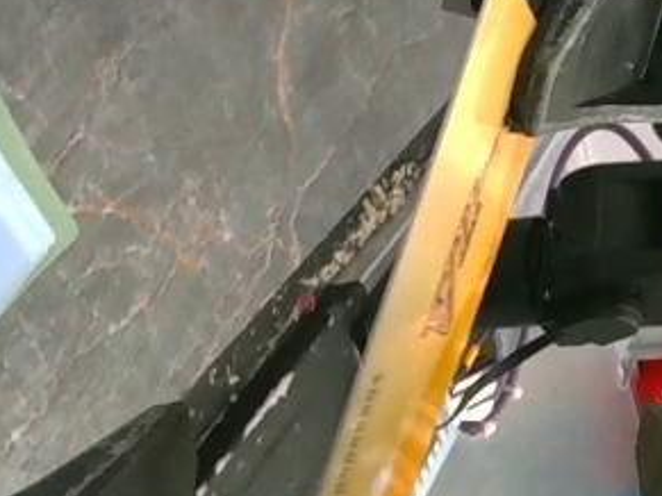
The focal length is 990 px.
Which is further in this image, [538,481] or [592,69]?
[538,481]

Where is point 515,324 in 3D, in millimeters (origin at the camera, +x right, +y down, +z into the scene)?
(103, 42, 536)

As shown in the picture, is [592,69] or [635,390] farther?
[635,390]

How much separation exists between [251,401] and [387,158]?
0.180 m

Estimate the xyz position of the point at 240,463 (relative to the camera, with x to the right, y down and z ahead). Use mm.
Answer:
(-37, 91, 415)

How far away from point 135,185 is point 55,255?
2.02 inches

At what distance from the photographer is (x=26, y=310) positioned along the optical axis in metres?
0.335

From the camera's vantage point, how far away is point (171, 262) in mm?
396

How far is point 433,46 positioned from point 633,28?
1.413ft

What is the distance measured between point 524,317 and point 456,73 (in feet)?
0.611

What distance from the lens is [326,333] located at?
48.2 cm

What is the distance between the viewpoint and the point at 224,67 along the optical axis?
0.437 m

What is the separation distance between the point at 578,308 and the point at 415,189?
0.129m

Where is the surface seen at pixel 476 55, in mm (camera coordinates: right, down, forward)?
(21, -27, 141)

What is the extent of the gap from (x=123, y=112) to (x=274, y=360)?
0.427ft

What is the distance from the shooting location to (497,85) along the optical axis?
0.484 ft

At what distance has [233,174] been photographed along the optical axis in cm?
43.3

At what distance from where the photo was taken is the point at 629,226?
1.574 feet

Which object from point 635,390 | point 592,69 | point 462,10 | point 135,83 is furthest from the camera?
point 635,390

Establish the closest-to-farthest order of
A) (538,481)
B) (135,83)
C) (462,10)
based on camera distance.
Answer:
(462,10) < (135,83) < (538,481)

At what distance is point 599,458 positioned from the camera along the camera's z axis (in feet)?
2.598

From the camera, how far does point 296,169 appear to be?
18.62 inches
